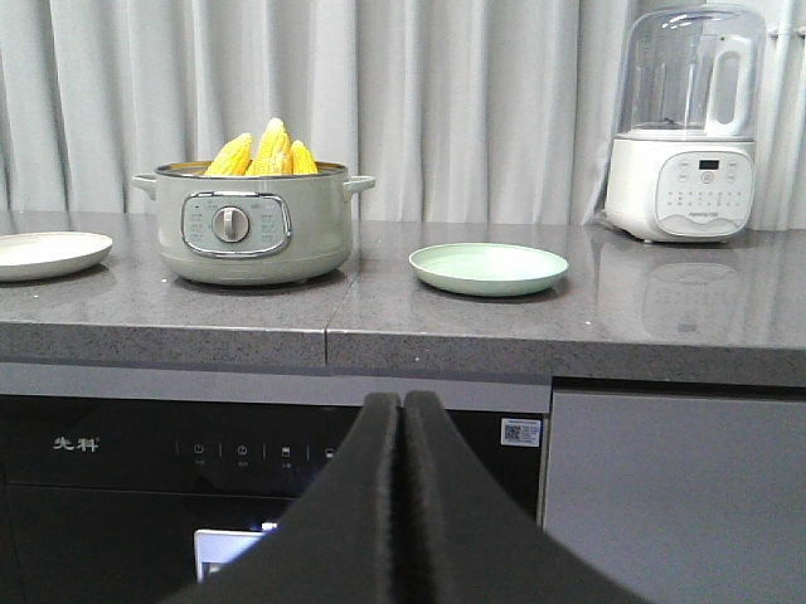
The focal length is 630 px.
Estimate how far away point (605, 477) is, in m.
0.651
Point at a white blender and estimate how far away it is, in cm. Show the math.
Position in the image: (684, 126)
Edge pixels: (618, 114), (751, 131)
Size in pixels = sqrt((751 - 618)**2 + (131 - 114)**2) = 134 px
True size ~ 21.5 cm
Distance = focal length * true size / size in pixels = 630 * 21.5 / 134 = 101.1 cm
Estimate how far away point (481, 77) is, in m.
1.131
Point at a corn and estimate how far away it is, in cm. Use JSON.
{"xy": [262, 152], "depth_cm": 80.7}
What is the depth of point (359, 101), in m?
1.174
